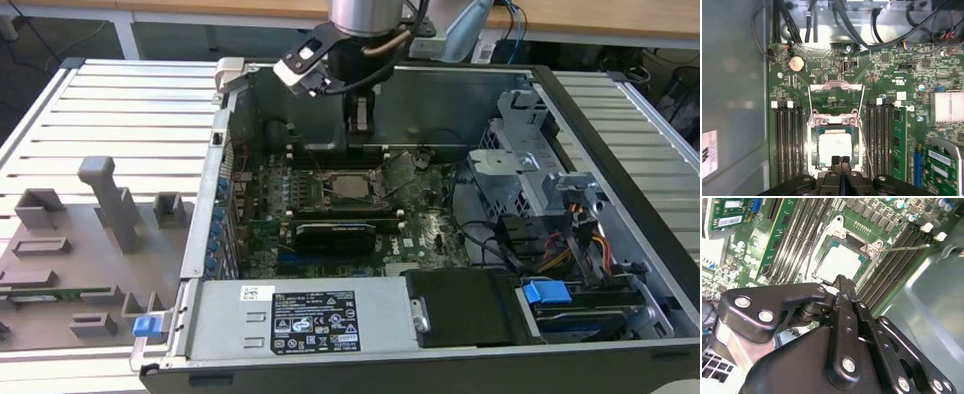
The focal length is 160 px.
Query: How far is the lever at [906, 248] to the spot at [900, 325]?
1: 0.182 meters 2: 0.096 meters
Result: 2
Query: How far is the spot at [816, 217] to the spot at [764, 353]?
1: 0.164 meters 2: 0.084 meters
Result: 1
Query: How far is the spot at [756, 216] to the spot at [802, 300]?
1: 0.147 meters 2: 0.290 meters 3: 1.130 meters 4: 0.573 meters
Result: 1
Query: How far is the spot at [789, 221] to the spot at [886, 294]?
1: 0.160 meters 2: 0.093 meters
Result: 1
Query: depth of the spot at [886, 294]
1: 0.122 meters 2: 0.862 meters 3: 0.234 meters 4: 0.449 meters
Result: 3
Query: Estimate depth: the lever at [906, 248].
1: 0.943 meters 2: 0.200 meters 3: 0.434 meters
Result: 2
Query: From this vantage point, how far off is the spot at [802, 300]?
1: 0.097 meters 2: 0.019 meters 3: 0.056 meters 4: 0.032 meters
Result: 1
